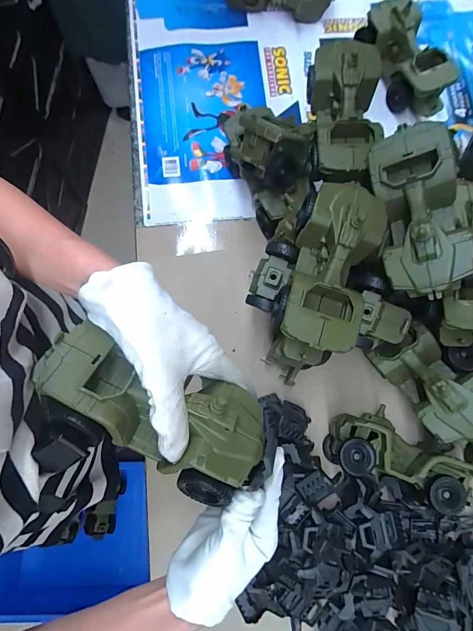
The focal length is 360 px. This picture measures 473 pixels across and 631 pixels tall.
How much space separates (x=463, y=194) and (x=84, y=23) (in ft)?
3.675

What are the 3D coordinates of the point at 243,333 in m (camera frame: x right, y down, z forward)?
(0.009, 0.027, 0.542)

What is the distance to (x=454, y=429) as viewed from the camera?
0.407 metres

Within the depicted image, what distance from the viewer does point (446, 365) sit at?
470 mm

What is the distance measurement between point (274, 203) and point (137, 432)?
0.358 m

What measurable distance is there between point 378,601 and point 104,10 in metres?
1.372

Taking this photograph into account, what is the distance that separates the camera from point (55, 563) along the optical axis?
93.0 cm

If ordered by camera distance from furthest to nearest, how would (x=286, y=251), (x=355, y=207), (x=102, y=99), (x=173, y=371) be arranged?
(x=102, y=99) → (x=286, y=251) → (x=355, y=207) → (x=173, y=371)

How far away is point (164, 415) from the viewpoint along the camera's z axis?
253 millimetres

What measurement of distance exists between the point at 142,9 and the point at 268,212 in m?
0.480

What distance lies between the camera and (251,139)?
0.468 metres

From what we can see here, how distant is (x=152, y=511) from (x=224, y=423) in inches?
11.95

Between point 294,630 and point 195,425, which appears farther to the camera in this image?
point 294,630

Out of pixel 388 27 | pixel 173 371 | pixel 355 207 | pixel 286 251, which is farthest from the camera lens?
pixel 388 27

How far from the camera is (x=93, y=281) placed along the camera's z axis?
26.2 centimetres

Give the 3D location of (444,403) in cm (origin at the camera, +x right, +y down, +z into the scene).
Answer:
(23.1, 9.8, 41.1)

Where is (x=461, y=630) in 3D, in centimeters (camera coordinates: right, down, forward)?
(25.1, 35.2, 40.2)

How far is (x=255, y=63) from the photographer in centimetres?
64.6

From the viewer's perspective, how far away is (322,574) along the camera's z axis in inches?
15.96

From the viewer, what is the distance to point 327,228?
1.262 ft

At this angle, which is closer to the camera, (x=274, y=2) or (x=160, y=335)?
(x=160, y=335)

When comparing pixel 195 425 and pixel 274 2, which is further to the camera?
pixel 274 2

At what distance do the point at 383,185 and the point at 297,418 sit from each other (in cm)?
29.9
